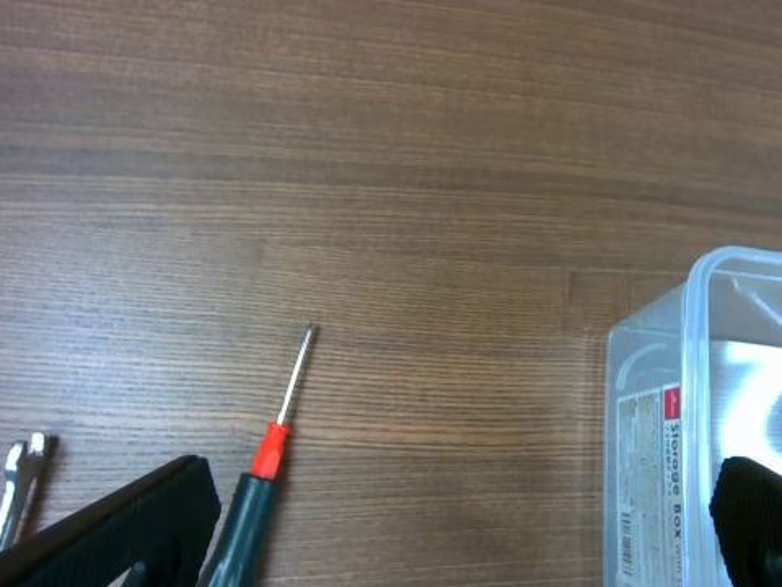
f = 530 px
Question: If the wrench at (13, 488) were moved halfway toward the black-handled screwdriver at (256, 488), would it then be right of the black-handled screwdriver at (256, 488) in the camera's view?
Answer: No.

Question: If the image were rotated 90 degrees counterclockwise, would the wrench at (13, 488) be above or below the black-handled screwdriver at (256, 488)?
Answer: Below.

